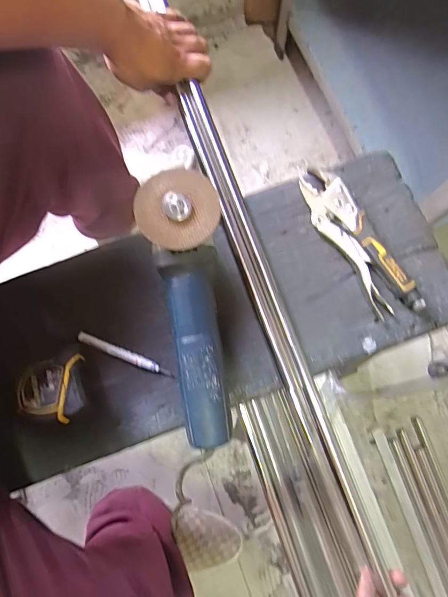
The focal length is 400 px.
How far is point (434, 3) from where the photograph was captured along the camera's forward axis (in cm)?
83.7

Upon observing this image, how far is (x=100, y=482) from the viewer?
0.829 m

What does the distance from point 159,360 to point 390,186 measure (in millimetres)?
369

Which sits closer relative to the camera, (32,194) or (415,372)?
(32,194)

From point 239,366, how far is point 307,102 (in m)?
0.776

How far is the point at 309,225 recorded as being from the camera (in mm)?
512

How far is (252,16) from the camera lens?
99.2 cm

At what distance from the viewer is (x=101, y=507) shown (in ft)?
2.328

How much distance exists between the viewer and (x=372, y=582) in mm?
431

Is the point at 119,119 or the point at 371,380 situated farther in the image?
the point at 119,119

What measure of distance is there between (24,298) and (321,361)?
36.4 cm

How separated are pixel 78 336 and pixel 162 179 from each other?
0.691ft

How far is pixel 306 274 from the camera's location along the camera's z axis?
1.648ft

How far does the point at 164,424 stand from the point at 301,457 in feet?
1.455

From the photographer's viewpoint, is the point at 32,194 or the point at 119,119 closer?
the point at 32,194

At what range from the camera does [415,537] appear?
0.789 meters

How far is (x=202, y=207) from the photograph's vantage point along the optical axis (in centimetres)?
42.6

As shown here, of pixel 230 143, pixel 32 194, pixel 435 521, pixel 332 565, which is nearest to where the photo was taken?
pixel 32 194

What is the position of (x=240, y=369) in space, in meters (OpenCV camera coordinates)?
(0.019, 0.085, 0.477)

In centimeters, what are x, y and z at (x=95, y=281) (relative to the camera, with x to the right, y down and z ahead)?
(-16.0, -2.1, 49.5)

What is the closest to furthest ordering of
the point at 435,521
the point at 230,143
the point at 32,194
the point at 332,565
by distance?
the point at 32,194 < the point at 332,565 < the point at 435,521 < the point at 230,143

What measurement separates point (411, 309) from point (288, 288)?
5.81 inches

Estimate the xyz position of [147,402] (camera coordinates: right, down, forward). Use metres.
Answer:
(-0.090, 0.123, 0.473)
